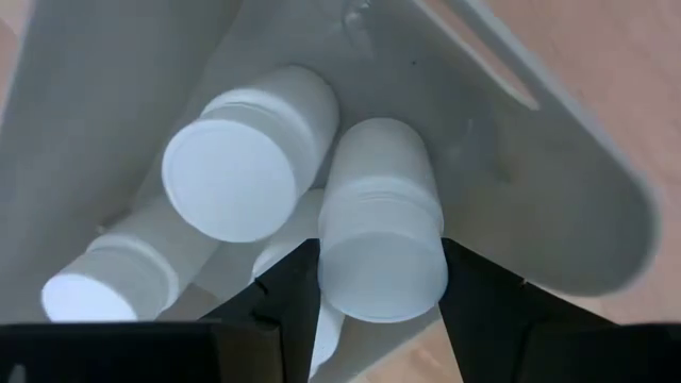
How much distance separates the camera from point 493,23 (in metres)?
0.116

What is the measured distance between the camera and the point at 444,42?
0.389ft

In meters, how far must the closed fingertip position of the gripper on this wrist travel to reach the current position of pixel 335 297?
0.024

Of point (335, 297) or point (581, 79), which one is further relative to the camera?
point (581, 79)

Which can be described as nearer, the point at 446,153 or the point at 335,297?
the point at 335,297

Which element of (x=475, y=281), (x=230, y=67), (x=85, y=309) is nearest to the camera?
(x=475, y=281)

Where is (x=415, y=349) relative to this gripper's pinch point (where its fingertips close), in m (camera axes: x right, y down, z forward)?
(0.035, 0.078, 0.101)

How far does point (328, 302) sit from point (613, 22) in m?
0.141

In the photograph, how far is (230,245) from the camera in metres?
0.190

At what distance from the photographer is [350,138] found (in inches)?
5.05

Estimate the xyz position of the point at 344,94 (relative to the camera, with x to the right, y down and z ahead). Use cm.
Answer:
(0.1, -3.9, 13.6)

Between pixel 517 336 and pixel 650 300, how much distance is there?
6.65 inches

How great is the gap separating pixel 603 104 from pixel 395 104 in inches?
3.29

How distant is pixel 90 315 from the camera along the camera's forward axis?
0.119m

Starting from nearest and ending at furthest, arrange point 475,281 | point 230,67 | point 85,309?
point 475,281 < point 85,309 < point 230,67

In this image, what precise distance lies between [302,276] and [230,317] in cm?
2.2

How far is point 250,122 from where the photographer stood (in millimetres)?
81

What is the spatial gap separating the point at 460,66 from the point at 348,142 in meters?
0.048

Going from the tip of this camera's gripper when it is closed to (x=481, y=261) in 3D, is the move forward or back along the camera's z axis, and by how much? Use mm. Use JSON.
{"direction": "back", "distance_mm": 24}

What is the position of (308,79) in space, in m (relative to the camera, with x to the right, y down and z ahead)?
(-0.012, -0.042, 0.126)

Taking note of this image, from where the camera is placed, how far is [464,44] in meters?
0.118

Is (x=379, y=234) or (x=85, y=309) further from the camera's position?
(x=85, y=309)

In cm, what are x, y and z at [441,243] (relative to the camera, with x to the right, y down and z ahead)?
(2.7, 1.4, 9.4)

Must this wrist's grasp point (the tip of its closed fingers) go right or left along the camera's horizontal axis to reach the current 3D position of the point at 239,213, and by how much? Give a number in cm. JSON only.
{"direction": "left", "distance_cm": 3.7}

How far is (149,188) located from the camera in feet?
0.548

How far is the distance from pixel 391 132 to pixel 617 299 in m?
0.153

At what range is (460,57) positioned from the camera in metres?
0.120
